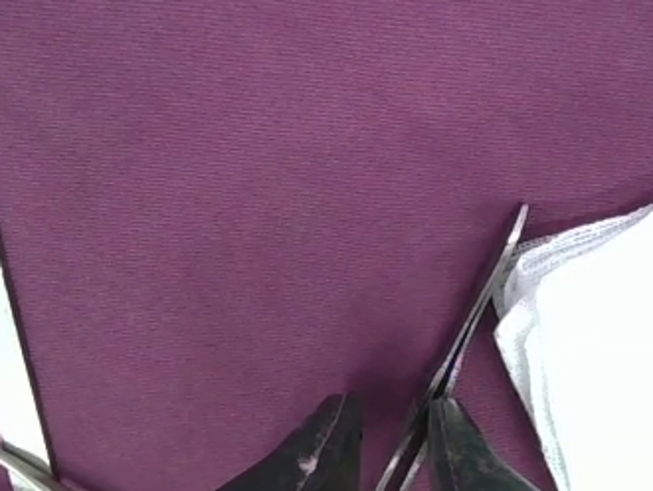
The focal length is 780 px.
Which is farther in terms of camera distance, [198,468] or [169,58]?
[198,468]

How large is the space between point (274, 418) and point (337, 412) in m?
0.02

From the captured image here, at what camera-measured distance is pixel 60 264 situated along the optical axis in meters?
0.15

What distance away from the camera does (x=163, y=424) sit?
0.523ft

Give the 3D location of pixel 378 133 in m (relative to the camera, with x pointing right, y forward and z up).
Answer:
(0.010, 0.140, 0.020)

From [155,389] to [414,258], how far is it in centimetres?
5.8

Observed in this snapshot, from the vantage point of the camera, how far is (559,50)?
0.437 feet

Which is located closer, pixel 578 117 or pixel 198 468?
pixel 578 117

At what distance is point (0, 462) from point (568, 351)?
115mm

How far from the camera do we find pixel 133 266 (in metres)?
0.15

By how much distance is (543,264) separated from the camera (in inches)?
5.15

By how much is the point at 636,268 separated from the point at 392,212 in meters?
0.04

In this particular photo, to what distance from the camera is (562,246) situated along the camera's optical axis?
0.431ft

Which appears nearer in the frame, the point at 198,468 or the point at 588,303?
the point at 588,303

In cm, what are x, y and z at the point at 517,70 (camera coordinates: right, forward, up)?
(3.3, 13.5, 3.0)

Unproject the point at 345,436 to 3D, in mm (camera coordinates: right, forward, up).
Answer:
(3, 135, -34)

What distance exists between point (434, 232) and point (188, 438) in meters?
0.07

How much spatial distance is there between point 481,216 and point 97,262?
2.84 inches

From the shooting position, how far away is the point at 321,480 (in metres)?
0.11

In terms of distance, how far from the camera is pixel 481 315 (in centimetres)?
14.6

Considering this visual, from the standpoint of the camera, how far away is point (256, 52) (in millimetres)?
138
